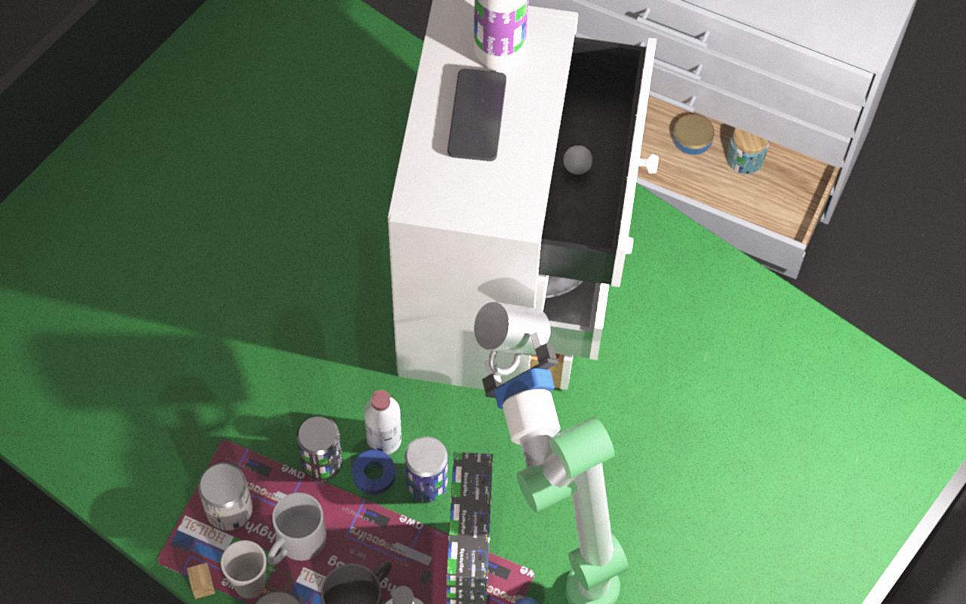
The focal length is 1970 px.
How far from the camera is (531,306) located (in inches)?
114.90

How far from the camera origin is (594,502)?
2789mm

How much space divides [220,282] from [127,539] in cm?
46.9

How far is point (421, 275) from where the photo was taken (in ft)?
9.457

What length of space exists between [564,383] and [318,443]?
16.65 inches

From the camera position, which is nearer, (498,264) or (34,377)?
(498,264)

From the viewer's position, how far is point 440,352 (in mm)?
3114

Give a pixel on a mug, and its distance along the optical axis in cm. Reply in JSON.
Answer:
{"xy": [297, 528], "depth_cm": 310.0}

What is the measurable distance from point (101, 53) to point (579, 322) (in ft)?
3.119

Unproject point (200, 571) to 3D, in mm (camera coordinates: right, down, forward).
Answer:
(-434, 414, 3023)

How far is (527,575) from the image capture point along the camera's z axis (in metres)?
3.076

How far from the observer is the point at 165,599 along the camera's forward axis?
382.9 cm

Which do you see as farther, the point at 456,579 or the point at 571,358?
the point at 571,358

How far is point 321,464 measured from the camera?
120.94 inches

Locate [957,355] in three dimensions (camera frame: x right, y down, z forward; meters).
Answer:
(0.986, 0.111, 4.087)

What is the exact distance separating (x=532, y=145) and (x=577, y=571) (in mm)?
641

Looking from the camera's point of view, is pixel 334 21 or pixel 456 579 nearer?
pixel 456 579

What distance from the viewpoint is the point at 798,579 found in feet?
10.114

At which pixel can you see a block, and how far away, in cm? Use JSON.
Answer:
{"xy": [201, 580], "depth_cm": 301.6}
